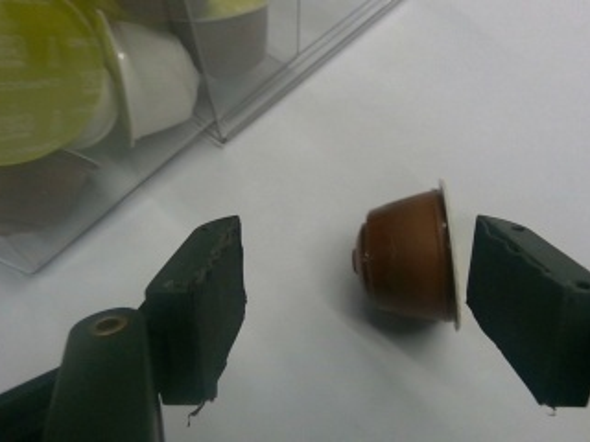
Pixel (x=10, y=210) or pixel (x=561, y=264), which one's closer? -> pixel (x=561, y=264)
Is pixel (x=181, y=229) nearer to the camera than pixel (x=421, y=221), or the other way round? -> pixel (x=421, y=221)
Estimate how far from the lens pixel (x=32, y=161) is. (Unit: cm) Roughly is fine. -> 14 centimeters
For this image, is the camera closer to pixel (x=251, y=67) or not, when compared with pixel (x=310, y=417)? Return a boolean. -> false
Roughly how far is pixel (x=310, y=417) from pixel (x=561, y=264) in the actual scene? (Unit: cm) Roughly is fine. -> 10 centimeters
